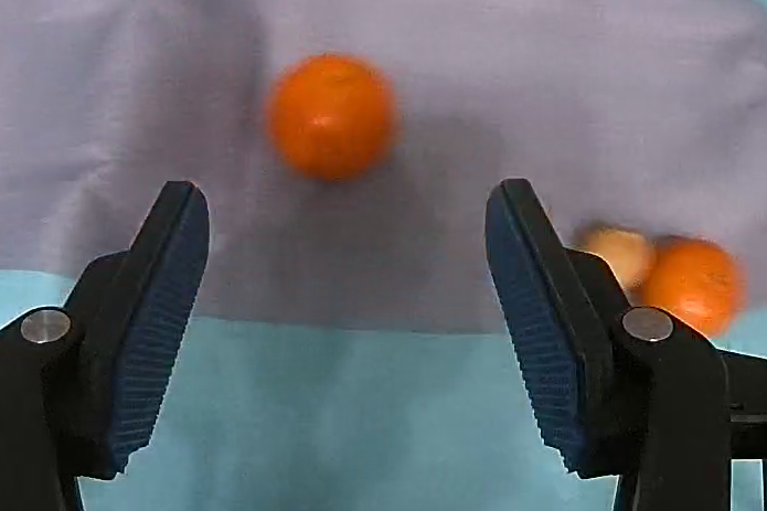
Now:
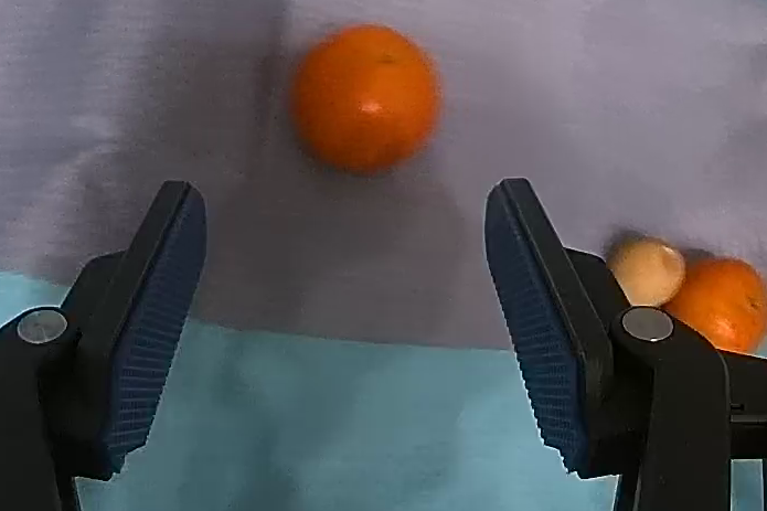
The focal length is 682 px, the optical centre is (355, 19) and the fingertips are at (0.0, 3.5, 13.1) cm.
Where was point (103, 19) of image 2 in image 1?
[102, 65]
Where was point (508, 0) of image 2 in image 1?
[465, 21]
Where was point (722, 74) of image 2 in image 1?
[688, 68]
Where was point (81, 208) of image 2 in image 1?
[88, 219]
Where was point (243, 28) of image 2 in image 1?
[225, 63]
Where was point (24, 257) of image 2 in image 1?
[44, 264]
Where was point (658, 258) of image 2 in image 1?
[623, 244]
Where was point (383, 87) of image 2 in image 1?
[340, 103]
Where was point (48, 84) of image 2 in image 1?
[59, 122]
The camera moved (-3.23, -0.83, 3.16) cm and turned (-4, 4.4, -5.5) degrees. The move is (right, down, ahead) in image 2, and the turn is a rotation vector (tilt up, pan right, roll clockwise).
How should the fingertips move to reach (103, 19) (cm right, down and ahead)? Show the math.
Same point in image 1: (102, 65)
Lens distortion: small
Corrected for the turn = (102, 65) rotated by (4, -4.4, 5.5) degrees = (40, -10)
Disparity in x = 40 - 103 = -63 px
Pixels from centre = 40 - 355 = -315 px
Depth = (focal length * move right - pixels from centre * move ahead) / disparity = (682 * (-3.23) - (-315) * 3.16) / (-63) = (-2202.86 - (-995.4)) / (-63) = -1207.46 / (-63) = 19.2 cm
Right of the camera ~ -7.5 cm
Down from the camera ~ 0.0 cm
Offset = (right, down, depth) - fingertips = (-7.5, 0.0, 19.2) - (0.0, 3.5, 13.1) = (-7.5, -3.5, 6.1) cm
Between the fingers? no
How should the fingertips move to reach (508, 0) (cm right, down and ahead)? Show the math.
Same point in image 1: (465, 21)
Lens distortion: small
Corrected for the turn = (465, 21) rotated by (4, -4.4, 5.5) degrees = (414, -18)
Disparity in x = 414 - 508 = -94 px
Pixels from centre = 414 - 355 = 59 px
Depth = (focal length * move right - pixels from centre * move ahead) / disparity = (682 * (-3.23) - 59 * 3.16) / (-94) = (-2202.86 - 186.44) / (-94) = -2389.3 / (-94) = 25.4 cm
Right of the camera = (x - centre x) * depth / focal length = (508 - 355) * 25.4 / 682 = 5.7 cm
Down from the camera = (y - centre y) * depth / focal length = (0 - 19) * 25.4 / 682 = -0.7 cm
Offset = (right, down, depth) - fingertips = (5.7, -0.7, 25.4) - (0.0, 3.5, 13.1) = (5.7, -4.2, 12.3) cm
Between the fingers? no
